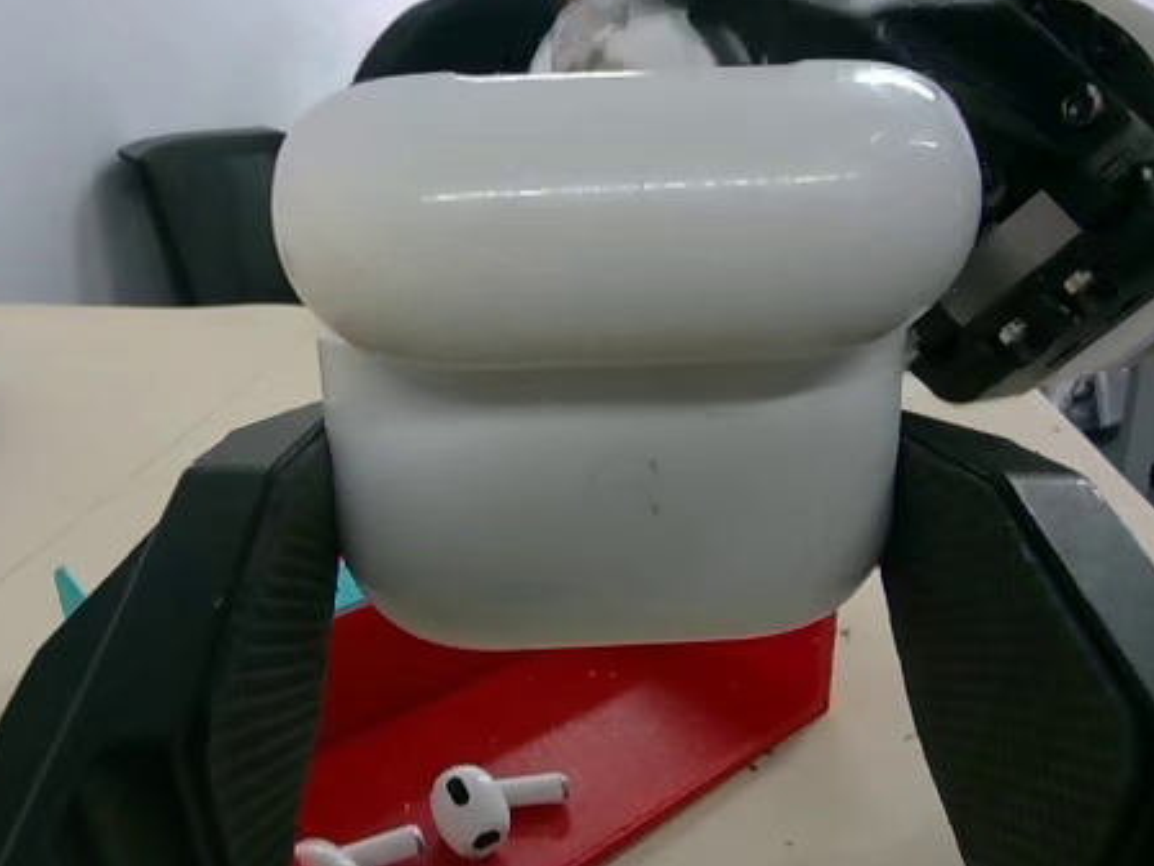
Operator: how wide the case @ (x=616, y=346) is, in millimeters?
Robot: I'd estimate 50 mm.
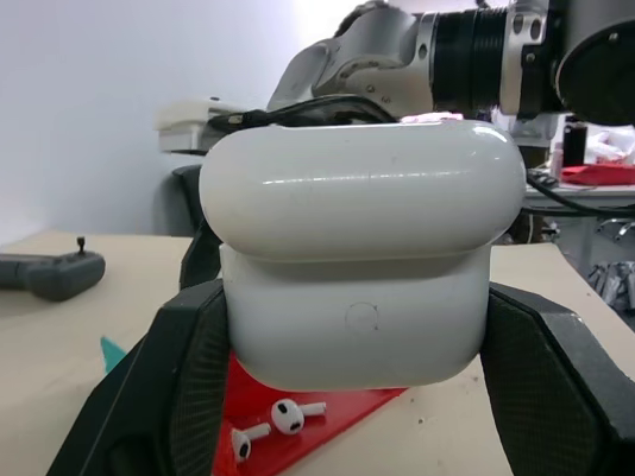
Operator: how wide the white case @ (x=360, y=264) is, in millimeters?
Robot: I'd estimate 50 mm.
